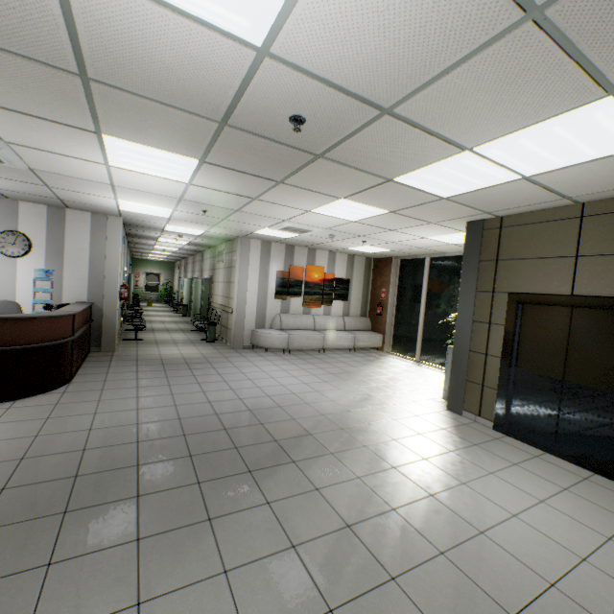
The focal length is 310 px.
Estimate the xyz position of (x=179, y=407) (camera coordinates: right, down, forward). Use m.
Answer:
(-1.90, 1.50, 4.58)

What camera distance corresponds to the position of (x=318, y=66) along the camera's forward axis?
1933mm

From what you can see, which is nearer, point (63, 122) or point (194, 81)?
point (194, 81)

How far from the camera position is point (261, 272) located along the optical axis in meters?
9.31

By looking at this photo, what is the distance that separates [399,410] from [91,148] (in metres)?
5.63

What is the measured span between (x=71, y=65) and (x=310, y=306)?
27.5 ft

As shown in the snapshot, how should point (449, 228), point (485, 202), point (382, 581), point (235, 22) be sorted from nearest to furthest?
point (235, 22) < point (382, 581) < point (485, 202) < point (449, 228)

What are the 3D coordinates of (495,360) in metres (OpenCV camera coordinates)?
(2.92, 0.82, 4.75)

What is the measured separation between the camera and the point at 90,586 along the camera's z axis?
185 cm

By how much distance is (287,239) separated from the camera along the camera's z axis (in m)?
8.66

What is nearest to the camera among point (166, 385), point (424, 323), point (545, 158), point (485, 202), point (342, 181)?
point (545, 158)

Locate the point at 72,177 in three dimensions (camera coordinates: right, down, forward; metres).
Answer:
(-3.53, -1.96, 4.62)

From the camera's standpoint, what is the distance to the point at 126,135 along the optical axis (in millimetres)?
3102

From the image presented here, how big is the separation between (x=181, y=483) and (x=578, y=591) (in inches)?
123

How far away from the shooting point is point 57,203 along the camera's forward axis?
6535 mm

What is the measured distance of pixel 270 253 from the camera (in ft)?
30.8

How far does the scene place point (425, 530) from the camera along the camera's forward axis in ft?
8.30

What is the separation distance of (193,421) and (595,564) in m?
4.16

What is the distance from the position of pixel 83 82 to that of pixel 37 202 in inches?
235

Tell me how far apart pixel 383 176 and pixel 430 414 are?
12.6 ft

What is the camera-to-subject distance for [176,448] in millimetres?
3447

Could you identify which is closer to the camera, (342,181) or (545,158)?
(545,158)

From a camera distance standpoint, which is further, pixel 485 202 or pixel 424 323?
pixel 424 323
